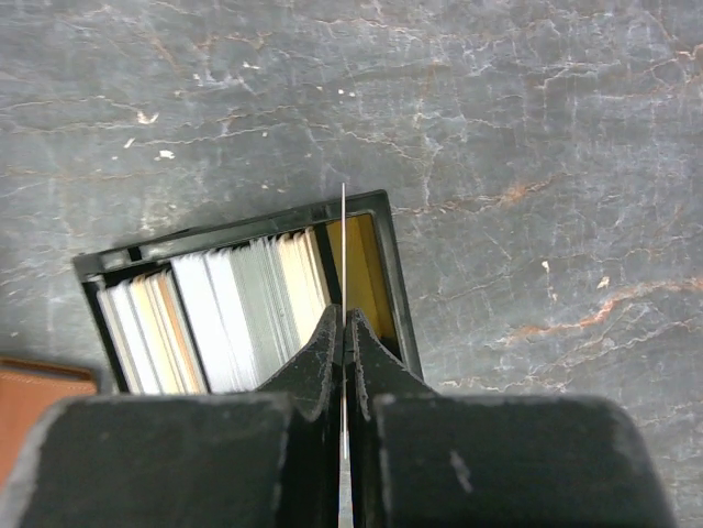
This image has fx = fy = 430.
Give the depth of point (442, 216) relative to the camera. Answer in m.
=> about 0.293m
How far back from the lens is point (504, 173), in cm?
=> about 29.2cm
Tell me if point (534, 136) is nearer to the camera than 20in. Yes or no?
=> yes
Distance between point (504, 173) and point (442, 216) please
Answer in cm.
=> about 5.2cm
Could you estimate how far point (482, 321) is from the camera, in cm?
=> about 30.9cm
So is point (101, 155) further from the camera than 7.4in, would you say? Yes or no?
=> yes
